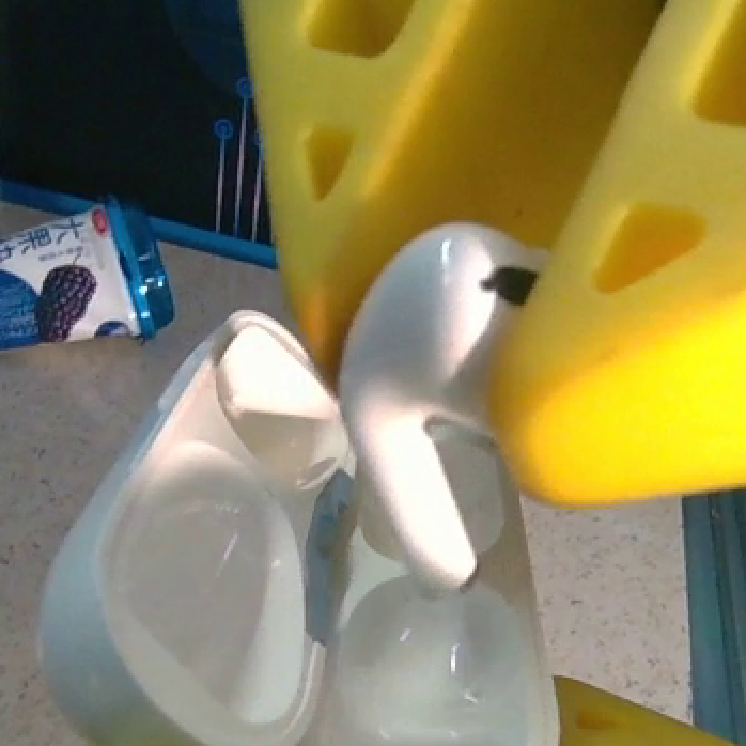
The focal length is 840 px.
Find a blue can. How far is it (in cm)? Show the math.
Location: (71, 278)
Opposite edges: (47, 222), (83, 338)
Size in pixels = √((83 - 47)² + (338 - 222)²) = 121 px
Actual size ≈ 7.4 cm
Depth = focal length · actual size / size in pixels = 840 · 7.4 / 121 = 51.4 cm
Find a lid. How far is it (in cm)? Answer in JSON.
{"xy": [187, 610], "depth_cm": 5.9}
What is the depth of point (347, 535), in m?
0.084
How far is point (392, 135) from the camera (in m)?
0.061
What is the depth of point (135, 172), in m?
0.778
